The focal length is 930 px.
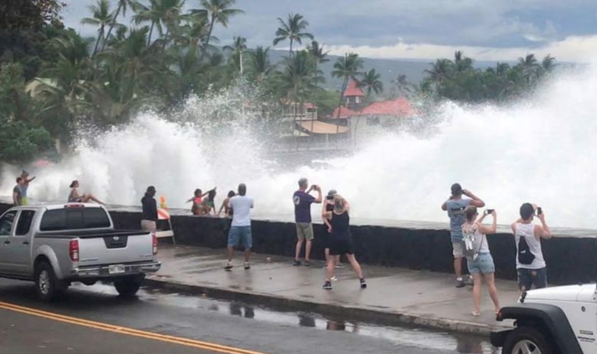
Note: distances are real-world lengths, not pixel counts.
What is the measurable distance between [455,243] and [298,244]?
4187 millimetres

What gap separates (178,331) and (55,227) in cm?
492

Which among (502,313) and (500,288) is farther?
(500,288)

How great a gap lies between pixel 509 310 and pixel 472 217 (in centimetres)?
384

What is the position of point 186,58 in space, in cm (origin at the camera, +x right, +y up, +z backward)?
(-859, 905, -7100)

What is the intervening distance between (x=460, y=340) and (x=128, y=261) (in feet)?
20.7

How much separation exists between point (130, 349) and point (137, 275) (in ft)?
15.7

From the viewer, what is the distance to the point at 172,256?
69.4 feet

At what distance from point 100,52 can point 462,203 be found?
6104 centimetres

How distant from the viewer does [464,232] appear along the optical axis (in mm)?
12352

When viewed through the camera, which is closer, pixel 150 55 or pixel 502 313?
pixel 502 313

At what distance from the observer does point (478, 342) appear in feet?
36.7

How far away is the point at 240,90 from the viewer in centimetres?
7850

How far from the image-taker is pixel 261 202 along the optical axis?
3497 centimetres

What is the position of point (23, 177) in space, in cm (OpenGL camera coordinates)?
(-829, -2, -2808)

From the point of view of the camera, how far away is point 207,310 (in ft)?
47.3

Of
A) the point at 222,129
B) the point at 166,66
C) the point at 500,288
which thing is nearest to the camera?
the point at 500,288

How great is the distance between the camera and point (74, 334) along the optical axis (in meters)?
12.3

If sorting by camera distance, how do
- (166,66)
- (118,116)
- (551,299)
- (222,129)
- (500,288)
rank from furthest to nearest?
(166,66) > (118,116) > (222,129) > (500,288) > (551,299)

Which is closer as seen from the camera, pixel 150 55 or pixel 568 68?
pixel 568 68

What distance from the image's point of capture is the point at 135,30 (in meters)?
71.5

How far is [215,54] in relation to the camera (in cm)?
7725

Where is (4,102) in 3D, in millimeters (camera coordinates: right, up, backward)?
(-18099, 4601, -57250)
